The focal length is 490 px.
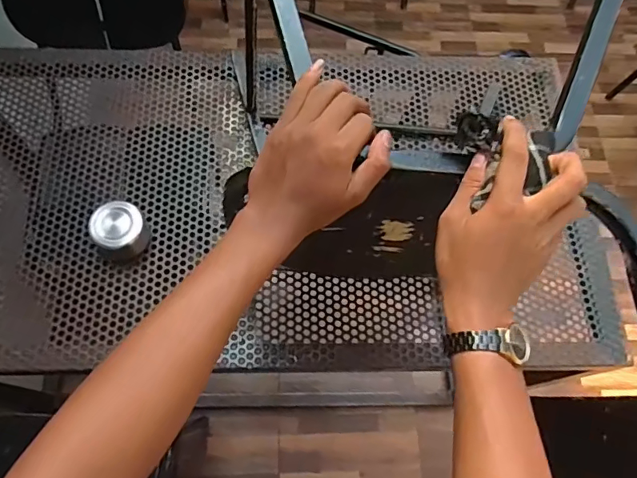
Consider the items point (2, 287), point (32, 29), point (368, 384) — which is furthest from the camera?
point (368, 384)

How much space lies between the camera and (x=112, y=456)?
0.913 ft

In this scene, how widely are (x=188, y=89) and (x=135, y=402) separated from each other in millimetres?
732

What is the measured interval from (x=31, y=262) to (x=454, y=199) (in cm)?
65.2

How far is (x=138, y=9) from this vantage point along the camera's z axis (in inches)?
44.66

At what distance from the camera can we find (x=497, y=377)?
35.5cm

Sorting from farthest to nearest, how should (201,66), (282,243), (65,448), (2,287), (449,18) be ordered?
(449,18), (201,66), (2,287), (282,243), (65,448)

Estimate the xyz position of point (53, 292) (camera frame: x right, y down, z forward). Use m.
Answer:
(-0.403, 0.082, 0.722)

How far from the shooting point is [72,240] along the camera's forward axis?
758mm

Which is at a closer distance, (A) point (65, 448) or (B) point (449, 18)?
(A) point (65, 448)

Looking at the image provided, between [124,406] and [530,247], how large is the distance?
1.037 ft

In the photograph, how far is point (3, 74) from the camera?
0.901 metres

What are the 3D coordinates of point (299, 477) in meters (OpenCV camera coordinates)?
(-0.053, 0.655, 1.316)

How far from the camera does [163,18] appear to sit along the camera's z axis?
3.772 feet

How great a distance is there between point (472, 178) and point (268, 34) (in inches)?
69.22

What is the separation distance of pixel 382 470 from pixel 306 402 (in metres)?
0.271

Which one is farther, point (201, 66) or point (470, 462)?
point (201, 66)

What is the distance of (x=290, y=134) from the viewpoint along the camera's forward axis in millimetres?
393

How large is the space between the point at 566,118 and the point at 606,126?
176.6 cm

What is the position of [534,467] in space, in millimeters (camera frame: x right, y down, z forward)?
(142, 151, 323)

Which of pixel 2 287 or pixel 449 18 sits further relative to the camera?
pixel 449 18

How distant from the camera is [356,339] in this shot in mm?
738

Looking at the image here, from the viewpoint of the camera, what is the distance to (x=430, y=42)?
6.760 ft
